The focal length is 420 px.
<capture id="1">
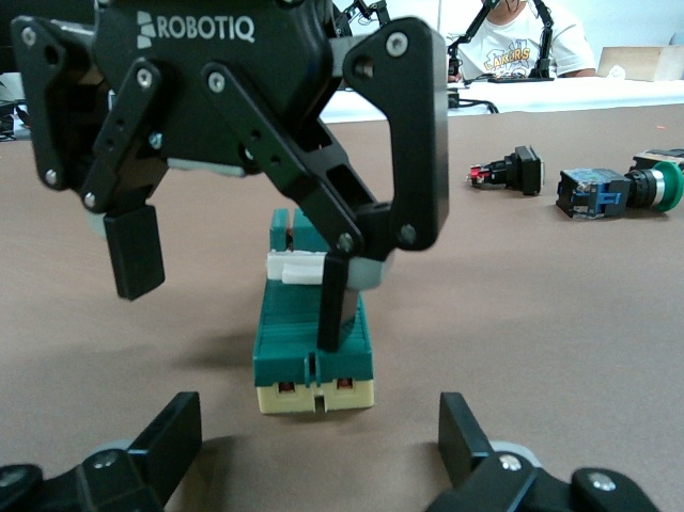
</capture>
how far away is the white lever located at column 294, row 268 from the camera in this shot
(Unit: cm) Roughly 16.9 cm from the viewpoint.
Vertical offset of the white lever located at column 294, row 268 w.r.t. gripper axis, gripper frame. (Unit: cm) Just 5.8 cm up.
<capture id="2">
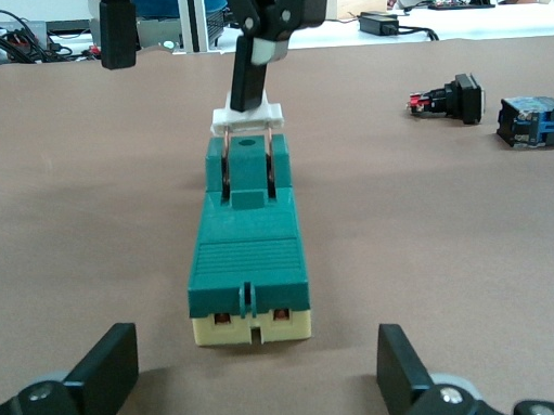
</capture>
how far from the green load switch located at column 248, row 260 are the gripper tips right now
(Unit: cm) 3.6 cm from the fingertips.
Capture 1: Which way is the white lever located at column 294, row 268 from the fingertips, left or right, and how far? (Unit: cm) My estimate is 1.0 cm to the left.
